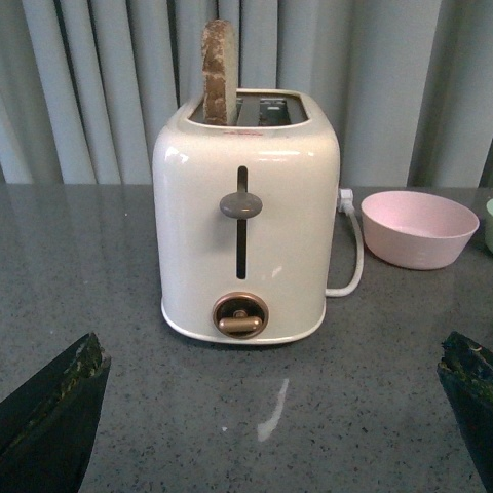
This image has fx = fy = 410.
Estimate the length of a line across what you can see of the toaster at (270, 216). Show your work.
True size ≈ 11.6 cm
Opposite edges: (156, 216), (334, 216)
Size in pixels = 334 − 156 = 178 px
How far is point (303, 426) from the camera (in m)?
0.253
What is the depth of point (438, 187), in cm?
63.3
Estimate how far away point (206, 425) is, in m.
0.254
